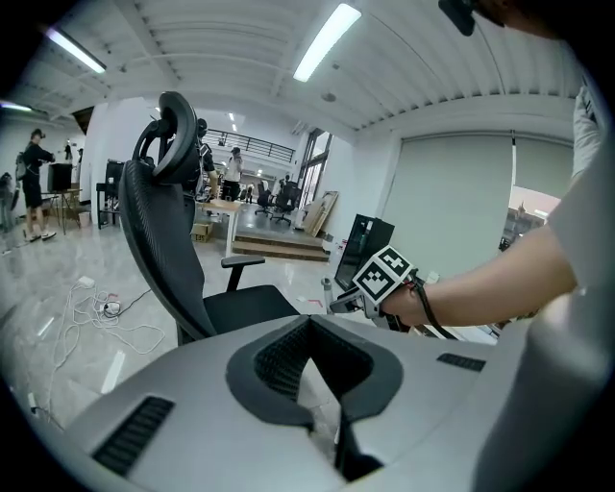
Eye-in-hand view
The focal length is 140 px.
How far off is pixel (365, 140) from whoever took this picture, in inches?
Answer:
about 98.2 inches
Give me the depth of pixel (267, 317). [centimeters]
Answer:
about 66.9 centimeters
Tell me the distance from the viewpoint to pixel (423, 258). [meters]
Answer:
about 1.675 meters
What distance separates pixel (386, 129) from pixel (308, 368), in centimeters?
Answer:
about 337.1 centimeters
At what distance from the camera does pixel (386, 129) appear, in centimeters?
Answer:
about 193.7 centimeters
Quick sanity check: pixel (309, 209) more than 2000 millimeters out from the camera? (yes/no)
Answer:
yes
